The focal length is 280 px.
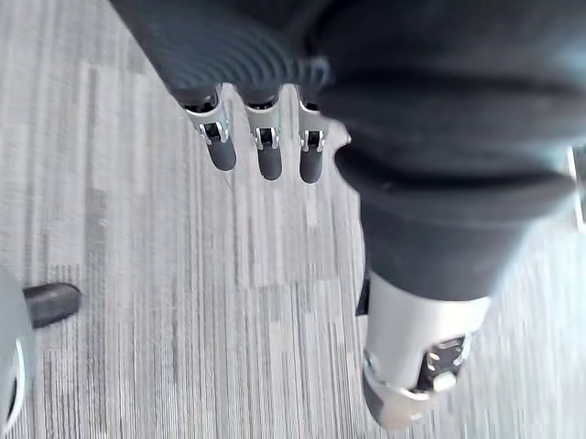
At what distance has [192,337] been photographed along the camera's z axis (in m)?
0.562

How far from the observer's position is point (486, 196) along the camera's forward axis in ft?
0.140

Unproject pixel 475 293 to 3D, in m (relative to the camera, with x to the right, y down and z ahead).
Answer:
(0.042, 0.016, 0.066)

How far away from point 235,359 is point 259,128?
58.1cm

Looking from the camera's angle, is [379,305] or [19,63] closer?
[379,305]

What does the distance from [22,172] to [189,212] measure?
26.3 cm

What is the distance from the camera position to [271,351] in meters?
0.660

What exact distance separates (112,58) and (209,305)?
52.7 cm

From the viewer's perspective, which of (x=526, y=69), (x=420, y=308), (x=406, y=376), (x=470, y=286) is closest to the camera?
(x=526, y=69)

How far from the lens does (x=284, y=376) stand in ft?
2.211

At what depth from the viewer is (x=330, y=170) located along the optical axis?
84.8 cm

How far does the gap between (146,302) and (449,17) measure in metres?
0.601

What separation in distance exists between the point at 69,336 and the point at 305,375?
50.8cm

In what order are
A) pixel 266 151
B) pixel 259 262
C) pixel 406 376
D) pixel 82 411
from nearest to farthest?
pixel 406 376, pixel 266 151, pixel 82 411, pixel 259 262

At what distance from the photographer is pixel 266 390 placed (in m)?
0.643

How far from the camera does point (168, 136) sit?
581mm

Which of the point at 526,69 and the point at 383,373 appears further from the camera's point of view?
the point at 383,373

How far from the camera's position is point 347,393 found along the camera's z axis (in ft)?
2.586

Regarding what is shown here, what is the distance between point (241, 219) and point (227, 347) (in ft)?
0.932

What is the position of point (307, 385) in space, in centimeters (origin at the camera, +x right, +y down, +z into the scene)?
(1.7, 40.3, 71.0)

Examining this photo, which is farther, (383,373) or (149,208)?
(149,208)

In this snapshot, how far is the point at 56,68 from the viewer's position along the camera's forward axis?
0.488 m

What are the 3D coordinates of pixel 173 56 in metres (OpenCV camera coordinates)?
(-0.026, -0.035, 0.057)
